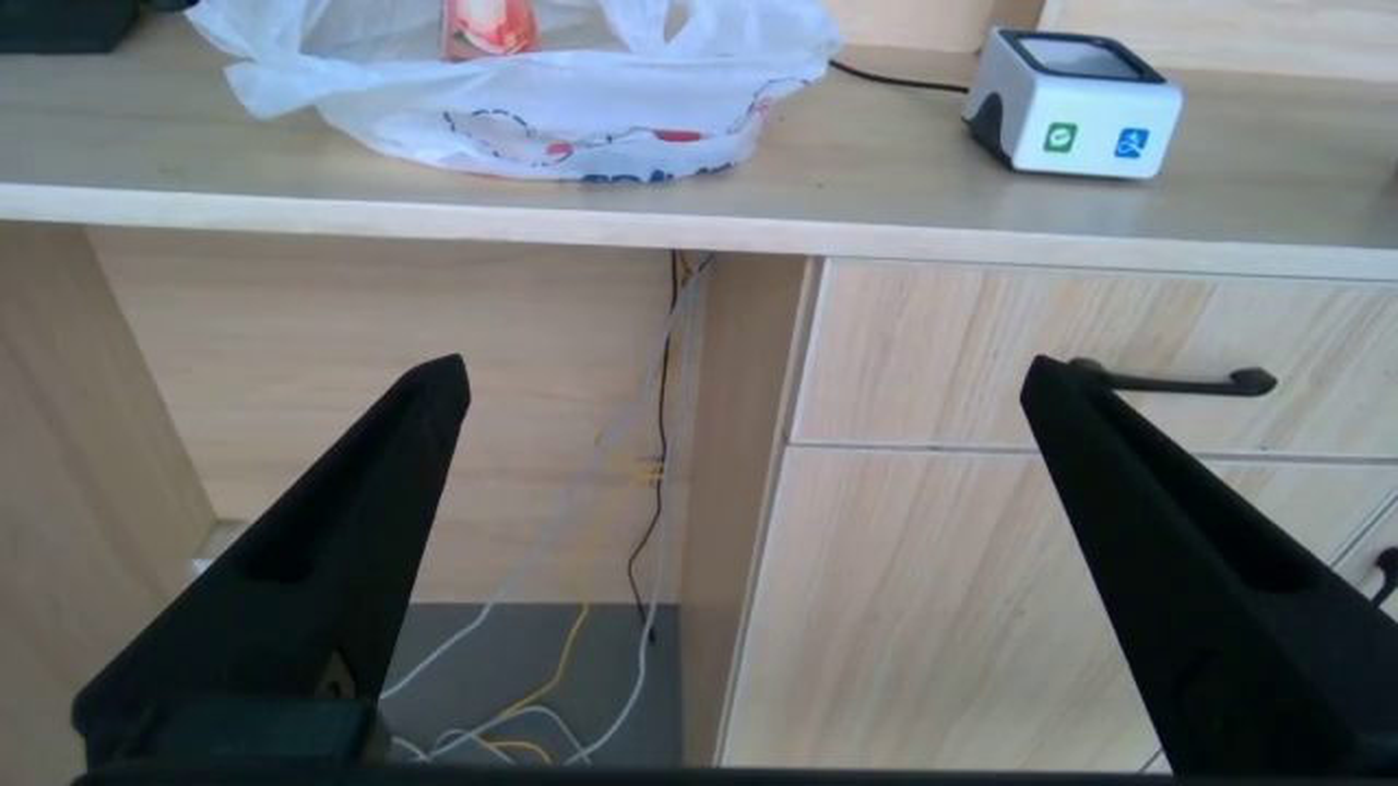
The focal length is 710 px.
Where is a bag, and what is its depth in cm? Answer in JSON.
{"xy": [634, 105], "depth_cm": 37.8}
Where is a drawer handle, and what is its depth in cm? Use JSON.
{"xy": [1250, 383], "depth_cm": 43.5}
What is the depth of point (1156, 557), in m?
0.093
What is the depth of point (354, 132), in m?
0.384
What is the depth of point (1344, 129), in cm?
62.3
